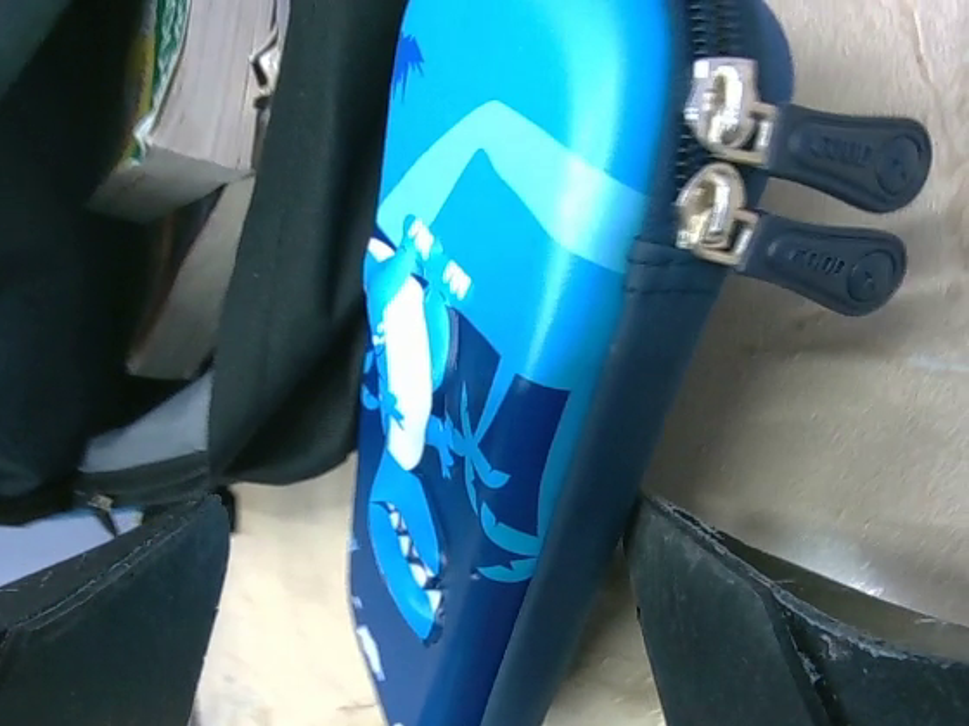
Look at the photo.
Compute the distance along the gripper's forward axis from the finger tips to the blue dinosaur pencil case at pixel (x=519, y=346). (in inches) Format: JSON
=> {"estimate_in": 0.2}
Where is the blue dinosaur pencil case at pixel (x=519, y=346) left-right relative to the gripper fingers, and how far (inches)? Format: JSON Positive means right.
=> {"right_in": 0.7}
